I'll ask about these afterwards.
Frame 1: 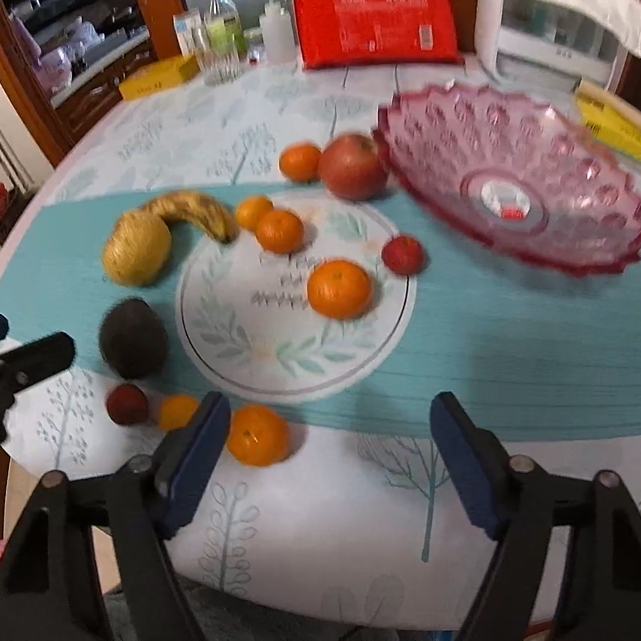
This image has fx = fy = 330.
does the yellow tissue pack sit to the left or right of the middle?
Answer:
left
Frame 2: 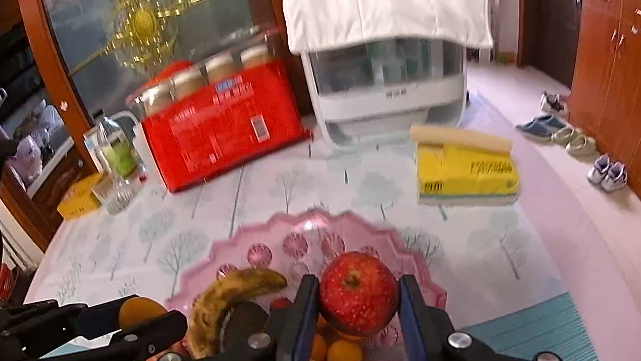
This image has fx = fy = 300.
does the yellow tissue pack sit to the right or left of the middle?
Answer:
right
